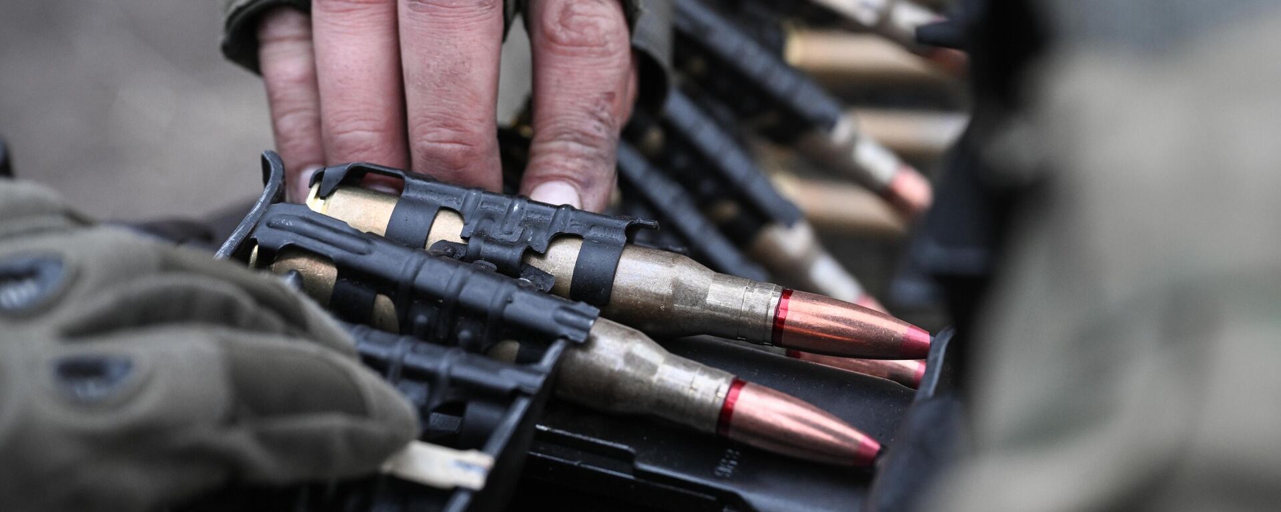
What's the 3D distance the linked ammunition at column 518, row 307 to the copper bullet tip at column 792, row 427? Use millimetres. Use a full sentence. The estimated distance from the copper bullet tip at column 792, row 427 to the linked ammunition at column 518, row 307 is 63 millimetres.
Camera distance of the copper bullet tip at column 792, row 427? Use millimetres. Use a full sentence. In camera coordinates, the copper bullet tip at column 792, row 427 has a depth of 279 millimetres.
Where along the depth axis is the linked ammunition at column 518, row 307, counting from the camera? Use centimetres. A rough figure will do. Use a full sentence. Looking through the camera, the linked ammunition at column 518, row 307 is about 28 centimetres away.
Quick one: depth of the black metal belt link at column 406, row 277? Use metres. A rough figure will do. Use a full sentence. Along the camera's viewing axis, the black metal belt link at column 406, row 277 is 0.29 metres out.
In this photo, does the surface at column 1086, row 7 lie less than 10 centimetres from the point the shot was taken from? No.
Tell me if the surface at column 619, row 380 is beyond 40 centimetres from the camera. No.
